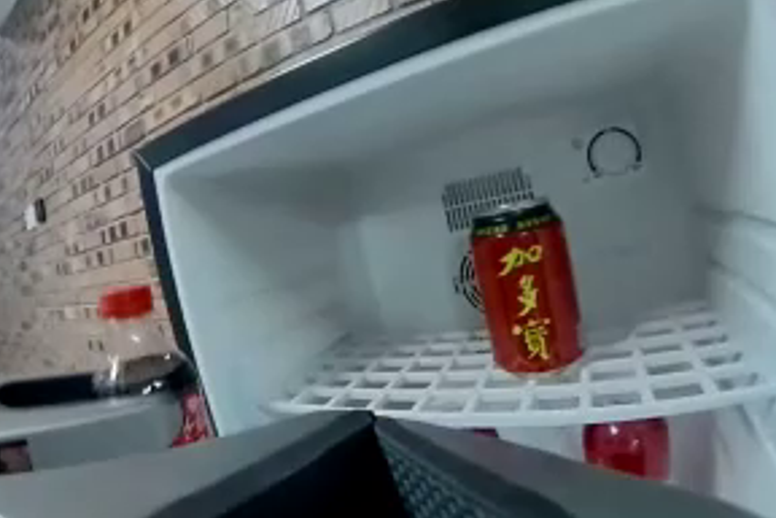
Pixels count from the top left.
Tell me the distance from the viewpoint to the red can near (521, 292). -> That's 246 mm.
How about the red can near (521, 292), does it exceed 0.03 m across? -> yep
